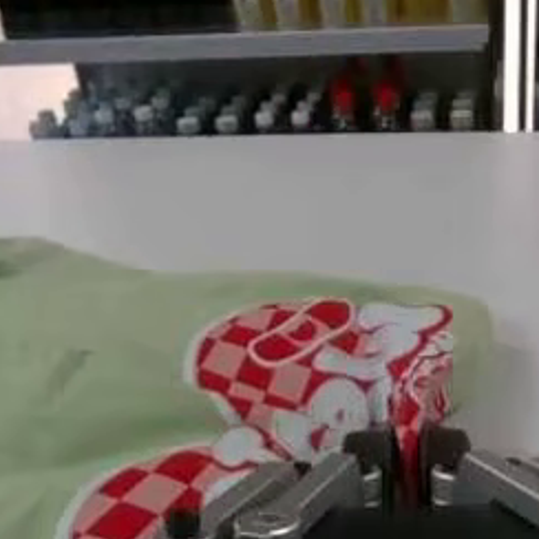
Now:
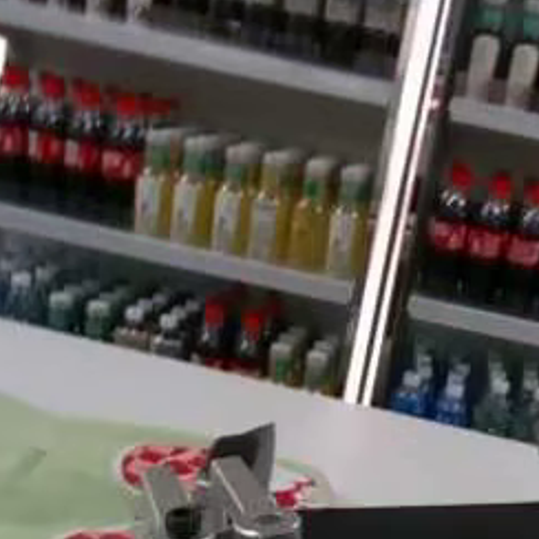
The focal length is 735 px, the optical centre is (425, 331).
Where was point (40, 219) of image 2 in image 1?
[139, 43]
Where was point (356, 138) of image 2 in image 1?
out of view
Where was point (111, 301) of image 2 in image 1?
[236, 112]
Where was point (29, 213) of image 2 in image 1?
[126, 39]
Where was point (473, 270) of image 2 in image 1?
out of view
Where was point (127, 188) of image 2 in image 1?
out of view
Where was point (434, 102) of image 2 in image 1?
out of view
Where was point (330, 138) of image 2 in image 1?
out of view
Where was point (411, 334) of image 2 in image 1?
out of view
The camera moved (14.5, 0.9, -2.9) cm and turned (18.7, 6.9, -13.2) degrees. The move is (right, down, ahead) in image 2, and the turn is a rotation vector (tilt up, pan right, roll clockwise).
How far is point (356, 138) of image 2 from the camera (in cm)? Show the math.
In image 1: out of view, so can't triangulate
Estimated depth ≈ 160.9 cm
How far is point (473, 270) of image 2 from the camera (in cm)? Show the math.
In image 1: out of view, so can't triangulate
Estimated depth ≈ 134.1 cm
